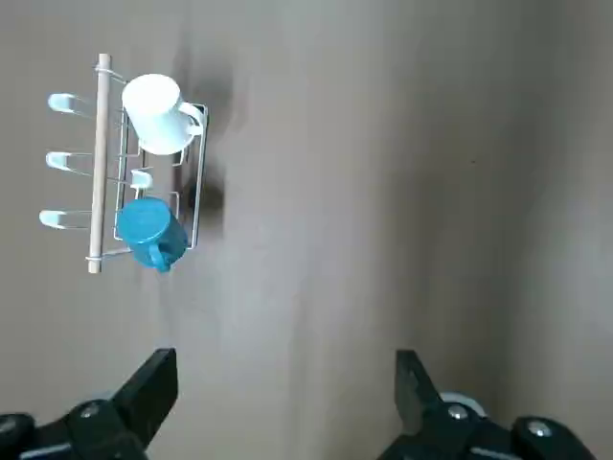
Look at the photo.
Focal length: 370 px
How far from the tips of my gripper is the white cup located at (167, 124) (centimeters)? 37.1cm.
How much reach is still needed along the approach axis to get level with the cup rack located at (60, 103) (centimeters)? 28.9cm.
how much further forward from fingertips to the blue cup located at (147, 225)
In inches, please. 11.5in.
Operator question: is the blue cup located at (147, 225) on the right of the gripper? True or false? False.
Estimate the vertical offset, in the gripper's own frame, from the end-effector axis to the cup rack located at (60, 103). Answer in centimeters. 16.8cm up.
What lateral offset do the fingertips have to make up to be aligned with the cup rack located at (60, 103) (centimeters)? 28.3cm to the left.
